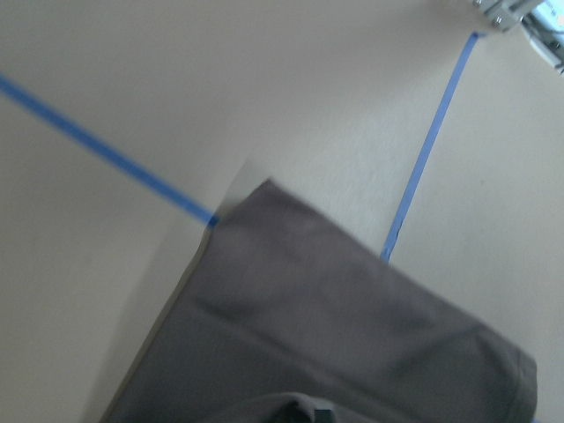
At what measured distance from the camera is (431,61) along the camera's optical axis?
430mm

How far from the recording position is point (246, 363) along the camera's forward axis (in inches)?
11.56

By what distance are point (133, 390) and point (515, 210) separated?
0.401m

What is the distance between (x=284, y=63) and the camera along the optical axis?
35.8cm

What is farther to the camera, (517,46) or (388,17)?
(517,46)

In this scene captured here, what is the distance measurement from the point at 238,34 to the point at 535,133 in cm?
35.9

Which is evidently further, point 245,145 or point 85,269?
point 245,145

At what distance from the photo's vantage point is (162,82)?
1.025ft

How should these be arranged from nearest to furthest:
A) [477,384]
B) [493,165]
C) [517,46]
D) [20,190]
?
[20,190] < [477,384] < [493,165] < [517,46]

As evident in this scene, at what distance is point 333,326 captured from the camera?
326 mm

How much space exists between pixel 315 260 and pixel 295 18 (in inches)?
8.69

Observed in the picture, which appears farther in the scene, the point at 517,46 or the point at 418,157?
the point at 517,46

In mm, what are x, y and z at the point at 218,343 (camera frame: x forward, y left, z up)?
(289, 45, -91)

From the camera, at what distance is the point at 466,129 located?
1.413ft

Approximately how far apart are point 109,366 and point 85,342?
21mm

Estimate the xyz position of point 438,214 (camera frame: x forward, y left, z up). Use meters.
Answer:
(0.392, -0.149, -0.001)

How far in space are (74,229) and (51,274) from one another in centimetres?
3.1

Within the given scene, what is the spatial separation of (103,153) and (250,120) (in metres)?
0.115

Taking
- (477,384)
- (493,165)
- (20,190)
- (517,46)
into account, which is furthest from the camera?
(517,46)

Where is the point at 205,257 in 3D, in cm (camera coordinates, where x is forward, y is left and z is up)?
(29.8, 5.6, -3.2)

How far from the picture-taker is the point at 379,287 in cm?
34.9

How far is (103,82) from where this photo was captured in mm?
295

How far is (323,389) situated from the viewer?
312 mm
